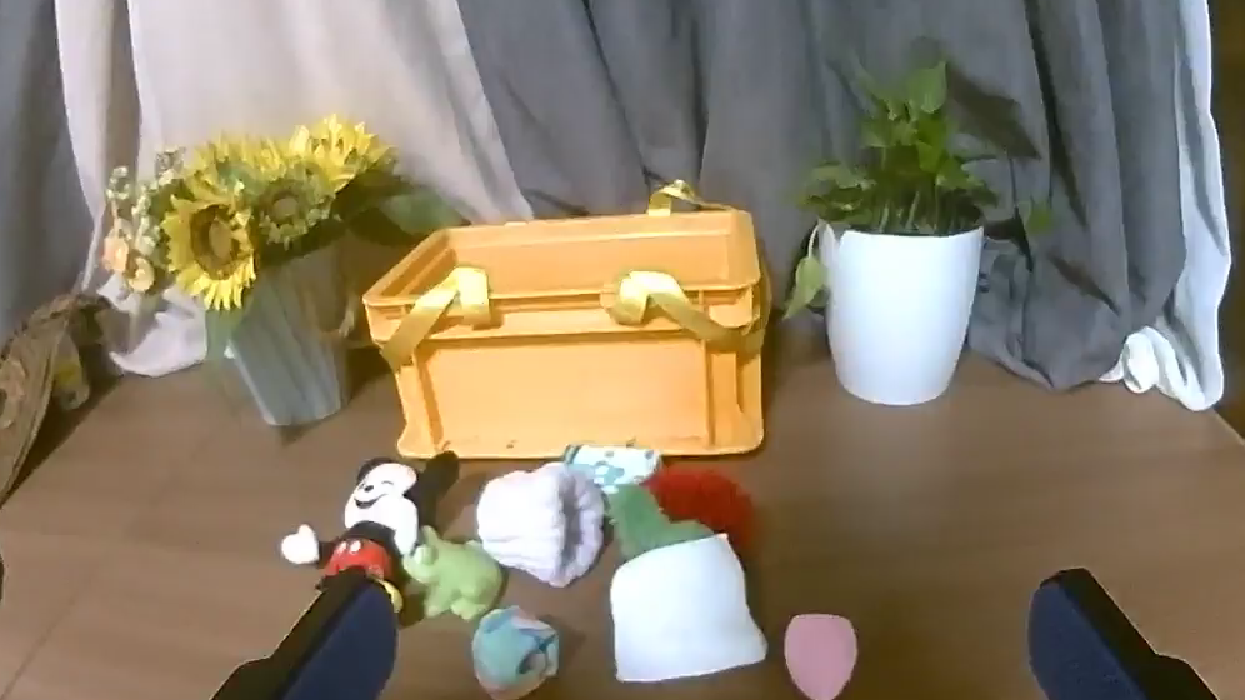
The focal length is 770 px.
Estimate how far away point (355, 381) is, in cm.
71.8
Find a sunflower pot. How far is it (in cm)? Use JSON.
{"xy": [285, 349], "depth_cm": 60.1}
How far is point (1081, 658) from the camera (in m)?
0.09
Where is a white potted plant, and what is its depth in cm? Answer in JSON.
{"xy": [889, 264], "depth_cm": 57.0}
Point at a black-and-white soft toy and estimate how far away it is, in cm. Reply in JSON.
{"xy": [396, 501], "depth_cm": 46.0}
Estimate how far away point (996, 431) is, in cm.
59.1
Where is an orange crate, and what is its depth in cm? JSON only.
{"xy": [521, 338], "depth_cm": 53.5}
